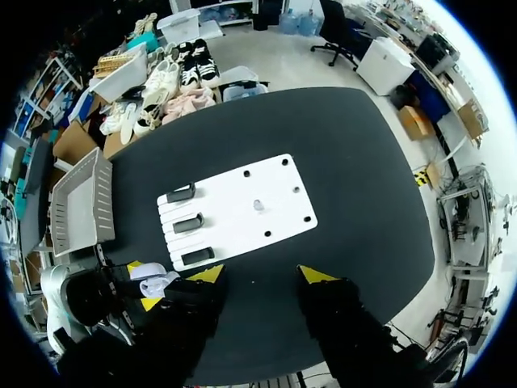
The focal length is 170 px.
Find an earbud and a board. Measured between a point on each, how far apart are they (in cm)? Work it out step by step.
Earbud: at (258, 206), depth ≈ 29.5 cm
Board: at (275, 227), depth ≈ 31.5 cm
Difference in the image plane ≈ 4.9 cm
Depth difference = 31.5 - 29.5 = 2.0 cm
Total distance = √(difference in the image plane² + depth difference²) = √(4.9² + 2.0²) = 5.3 cm
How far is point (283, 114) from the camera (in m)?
0.373
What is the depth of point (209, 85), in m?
0.630
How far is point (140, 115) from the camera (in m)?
0.536
